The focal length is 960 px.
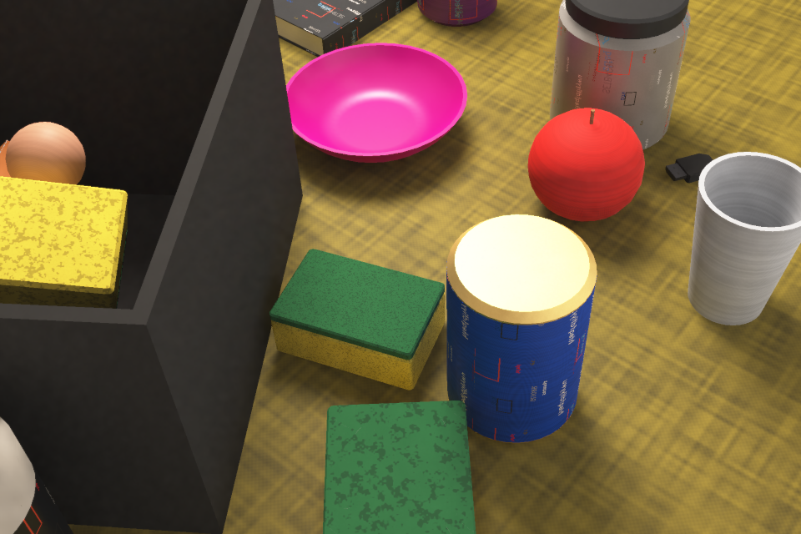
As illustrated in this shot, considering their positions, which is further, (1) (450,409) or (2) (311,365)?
(2) (311,365)

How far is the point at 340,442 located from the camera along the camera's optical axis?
1.619 ft

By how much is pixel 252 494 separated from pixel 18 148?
217 mm

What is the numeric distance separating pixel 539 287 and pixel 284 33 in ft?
1.428

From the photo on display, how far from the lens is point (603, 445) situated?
52.4cm

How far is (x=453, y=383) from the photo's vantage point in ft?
1.706

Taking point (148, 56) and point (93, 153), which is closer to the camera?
point (148, 56)

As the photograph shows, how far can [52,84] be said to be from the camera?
61.2cm

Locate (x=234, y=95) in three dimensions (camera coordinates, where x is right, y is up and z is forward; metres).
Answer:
(-0.084, 0.087, 0.487)

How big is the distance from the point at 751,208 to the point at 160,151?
0.381 m

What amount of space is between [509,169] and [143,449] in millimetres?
347

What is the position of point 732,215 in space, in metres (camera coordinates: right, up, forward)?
(0.200, 0.031, 0.577)

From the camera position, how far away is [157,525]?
49.6 centimetres

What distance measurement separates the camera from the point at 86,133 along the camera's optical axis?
64.0 cm

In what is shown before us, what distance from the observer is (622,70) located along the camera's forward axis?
24.79 inches

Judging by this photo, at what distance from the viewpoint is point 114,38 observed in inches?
22.90

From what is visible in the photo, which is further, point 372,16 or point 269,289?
point 372,16
